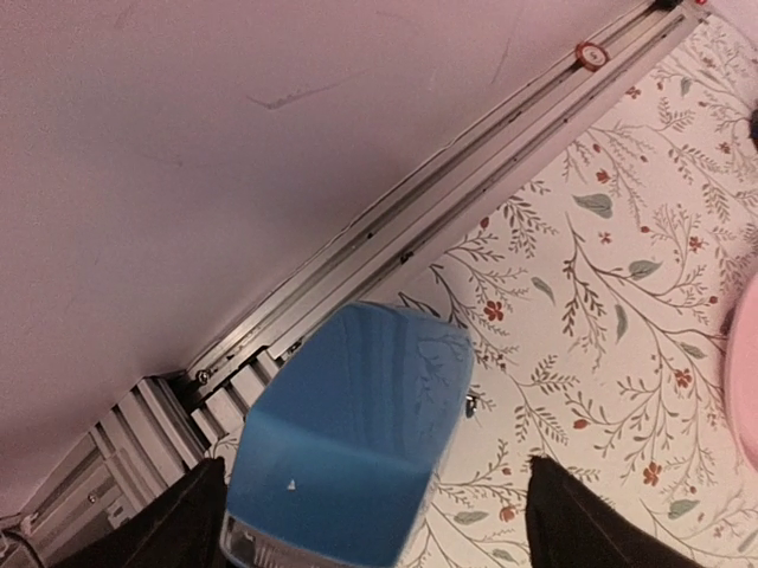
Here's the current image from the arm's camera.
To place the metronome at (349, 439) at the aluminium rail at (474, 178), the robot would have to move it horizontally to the right in the image.
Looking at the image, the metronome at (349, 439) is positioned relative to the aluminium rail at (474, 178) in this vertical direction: down.
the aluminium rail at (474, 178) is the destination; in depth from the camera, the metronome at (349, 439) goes farther
